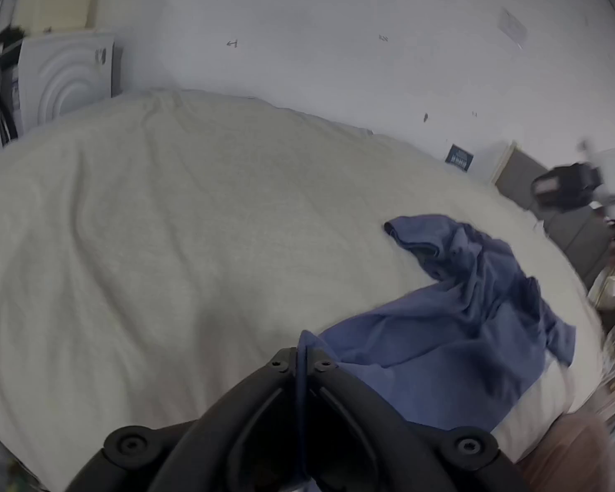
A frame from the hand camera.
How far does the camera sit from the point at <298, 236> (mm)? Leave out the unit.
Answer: 265
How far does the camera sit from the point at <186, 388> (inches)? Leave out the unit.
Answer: 4.9
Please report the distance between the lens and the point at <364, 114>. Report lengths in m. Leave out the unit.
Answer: 0.991
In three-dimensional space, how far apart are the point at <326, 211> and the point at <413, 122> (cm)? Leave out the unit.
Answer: 102.1
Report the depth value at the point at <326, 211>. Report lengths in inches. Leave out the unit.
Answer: 12.6
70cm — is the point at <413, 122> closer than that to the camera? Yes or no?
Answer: no
